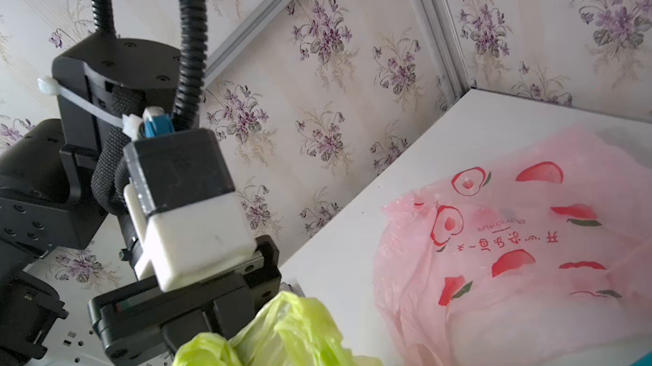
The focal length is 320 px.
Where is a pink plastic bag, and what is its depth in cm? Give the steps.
Pixel: (552, 253)
Opposite edges: (540, 142), (588, 345)
Apparent span = √((588 - 540)² + (345 - 142)²) = 209 px
Physical span ≈ 27.8 cm
Depth = focal length · physical span / apparent span = 320 · 27.8 / 209 = 42.6 cm
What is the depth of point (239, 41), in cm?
57.1
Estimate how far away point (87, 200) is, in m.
0.208
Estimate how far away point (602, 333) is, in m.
0.346
